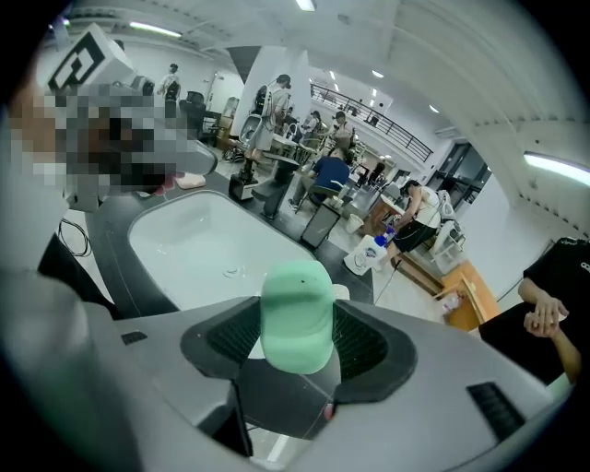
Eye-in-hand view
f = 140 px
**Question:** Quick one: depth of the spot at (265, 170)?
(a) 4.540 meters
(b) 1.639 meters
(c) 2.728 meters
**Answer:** c

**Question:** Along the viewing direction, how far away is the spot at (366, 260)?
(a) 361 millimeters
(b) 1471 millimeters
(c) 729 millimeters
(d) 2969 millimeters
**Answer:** a

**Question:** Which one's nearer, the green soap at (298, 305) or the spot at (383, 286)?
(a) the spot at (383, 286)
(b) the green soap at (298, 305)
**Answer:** b

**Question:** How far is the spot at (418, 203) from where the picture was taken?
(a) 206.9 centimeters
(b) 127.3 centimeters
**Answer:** b

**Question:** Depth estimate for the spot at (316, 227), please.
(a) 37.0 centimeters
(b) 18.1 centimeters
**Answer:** a

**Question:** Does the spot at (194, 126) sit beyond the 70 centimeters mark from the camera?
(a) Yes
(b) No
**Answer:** a

